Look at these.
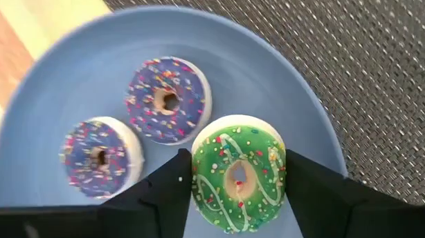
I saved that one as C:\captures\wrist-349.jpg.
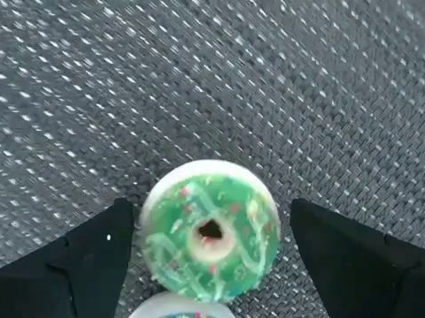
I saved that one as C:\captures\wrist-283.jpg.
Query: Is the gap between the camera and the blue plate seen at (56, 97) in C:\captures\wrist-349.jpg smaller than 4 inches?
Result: no
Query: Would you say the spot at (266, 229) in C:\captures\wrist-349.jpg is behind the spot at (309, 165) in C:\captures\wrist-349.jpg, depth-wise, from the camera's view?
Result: yes
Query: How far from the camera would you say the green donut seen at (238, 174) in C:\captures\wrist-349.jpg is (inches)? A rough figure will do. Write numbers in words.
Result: four inches
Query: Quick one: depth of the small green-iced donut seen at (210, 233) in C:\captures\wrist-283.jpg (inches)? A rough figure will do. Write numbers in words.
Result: four inches
